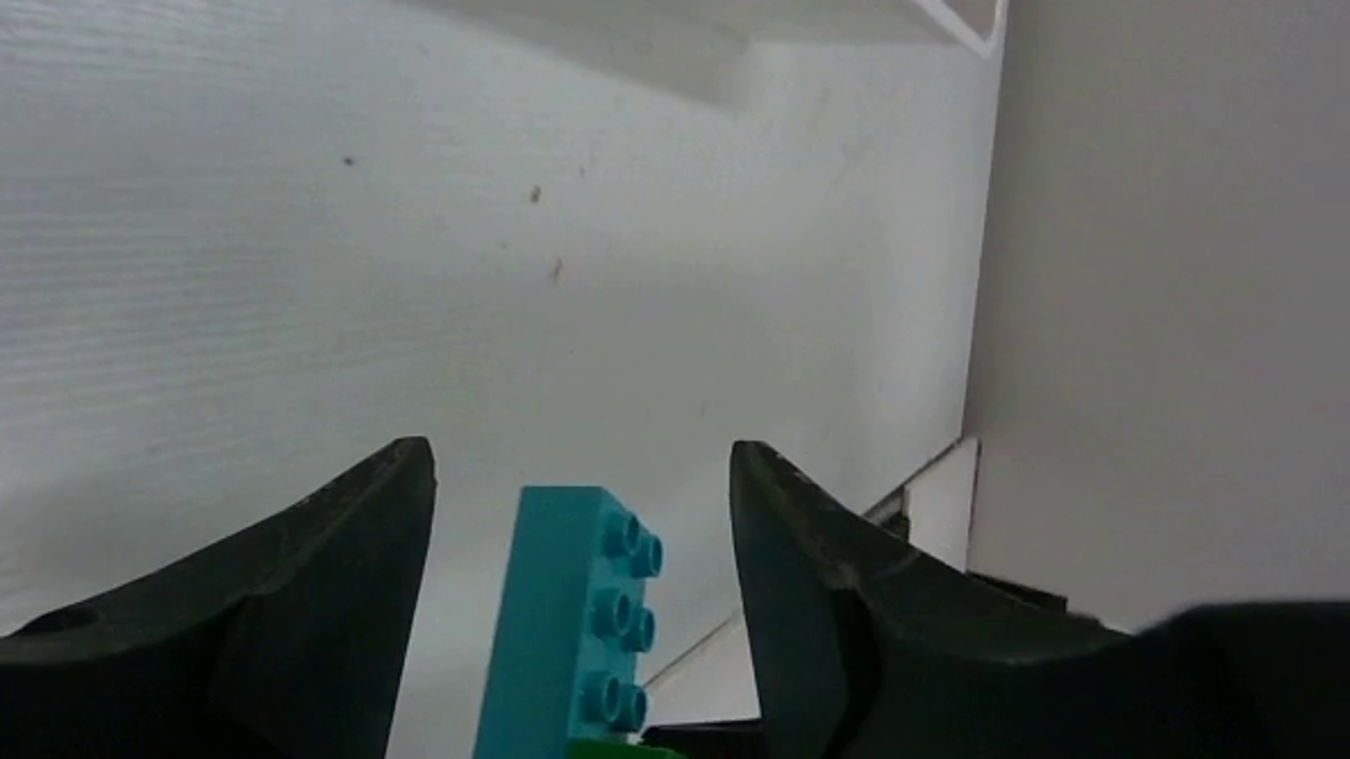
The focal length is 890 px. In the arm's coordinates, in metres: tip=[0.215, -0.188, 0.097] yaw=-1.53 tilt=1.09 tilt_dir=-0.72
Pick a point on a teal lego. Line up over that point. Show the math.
Teal lego: at (573, 621)
Going straight down, the gripper lands at: (263, 382)
Gap right in the image ≈ 0.008 m
Gap up in the image ≈ -0.037 m
Image right, in the arm's axes = (cos(yaw), sin(yaw)) = (cos(-1.53), sin(-1.53)) = (0.041, -0.999)
Image up, in the arm's axes = (-sin(yaw), cos(yaw)) = (0.999, 0.041)
Move = gap right × image right + gap up × image up = 0.008 × (0.041, -0.999) + (-0.037) × (0.999, 0.041) = (-0.037, -0.010) m
Goal = tip + move = (0.215, -0.188) + (-0.037, -0.010) = (0.178, -0.198) m
Length of the move = √((-0.037)² + (-0.010)²) = 0.038 m
Lined up to begin with (within 0.02 m)? 0.038 ≥ 0.02, so no
